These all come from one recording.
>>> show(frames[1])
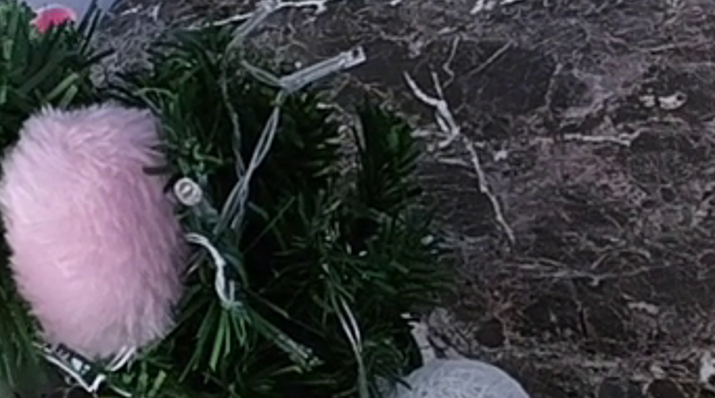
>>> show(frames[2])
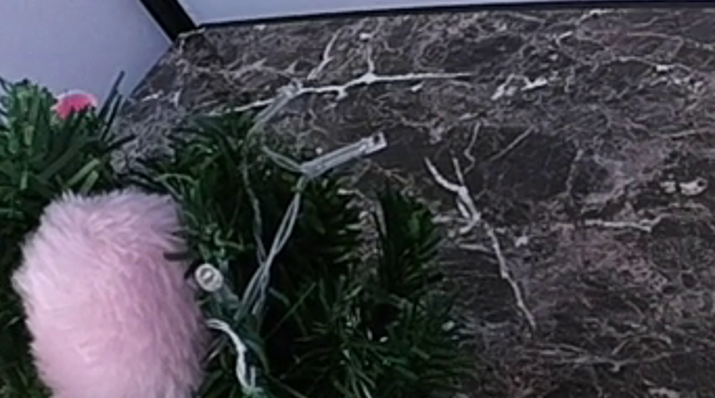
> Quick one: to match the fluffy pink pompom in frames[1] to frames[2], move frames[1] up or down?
down
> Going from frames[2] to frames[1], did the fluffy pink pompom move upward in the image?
yes
